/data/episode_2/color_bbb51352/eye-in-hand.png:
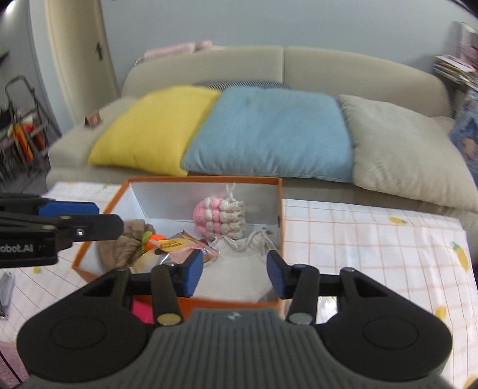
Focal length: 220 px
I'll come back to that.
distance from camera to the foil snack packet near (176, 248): 12 inches.
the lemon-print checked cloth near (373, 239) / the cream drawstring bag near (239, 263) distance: 11 inches.
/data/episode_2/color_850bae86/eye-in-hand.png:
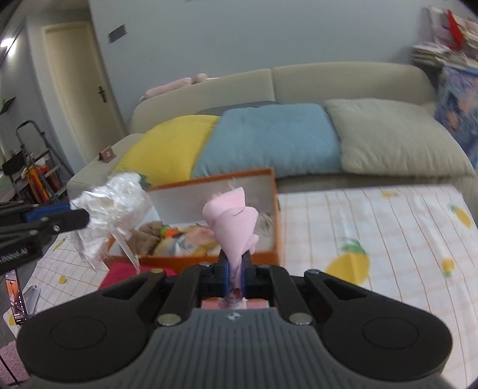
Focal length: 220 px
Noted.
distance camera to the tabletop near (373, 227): 15 inches.
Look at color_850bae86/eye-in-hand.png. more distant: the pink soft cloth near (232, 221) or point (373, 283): Point (373, 283).
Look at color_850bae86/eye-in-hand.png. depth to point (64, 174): 79 inches.
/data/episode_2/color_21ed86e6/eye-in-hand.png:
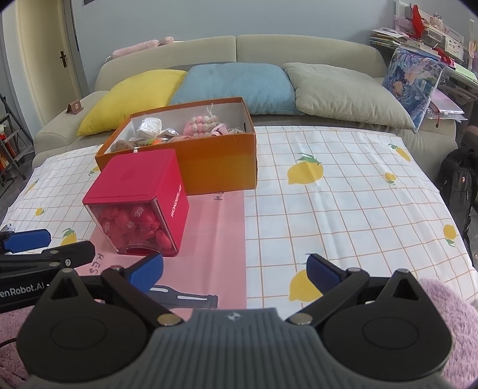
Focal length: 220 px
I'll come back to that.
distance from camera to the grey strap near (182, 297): 11 inches.
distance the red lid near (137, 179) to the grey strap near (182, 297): 7 inches.
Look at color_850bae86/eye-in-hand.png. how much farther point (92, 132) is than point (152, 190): 71 inches.
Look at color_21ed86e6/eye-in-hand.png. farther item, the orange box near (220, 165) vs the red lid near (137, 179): The orange box.
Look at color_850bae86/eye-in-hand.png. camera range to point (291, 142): 22 inches.
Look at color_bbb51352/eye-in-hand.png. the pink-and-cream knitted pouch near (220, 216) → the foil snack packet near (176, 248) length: 4 inches.
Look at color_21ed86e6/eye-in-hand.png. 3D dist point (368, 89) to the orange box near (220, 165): 24 inches.
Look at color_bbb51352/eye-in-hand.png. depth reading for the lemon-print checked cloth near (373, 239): 15 inches.
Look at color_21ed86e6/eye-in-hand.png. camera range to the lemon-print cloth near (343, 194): 15 inches.
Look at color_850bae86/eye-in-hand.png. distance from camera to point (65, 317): 2 inches.
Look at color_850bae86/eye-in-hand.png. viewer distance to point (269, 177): 17 inches.
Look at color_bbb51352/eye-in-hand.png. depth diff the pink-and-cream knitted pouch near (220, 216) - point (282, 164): -4 inches.
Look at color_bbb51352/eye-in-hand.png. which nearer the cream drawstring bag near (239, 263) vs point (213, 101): The cream drawstring bag near (239, 263).
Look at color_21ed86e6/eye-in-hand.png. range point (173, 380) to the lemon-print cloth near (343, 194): 17 inches.
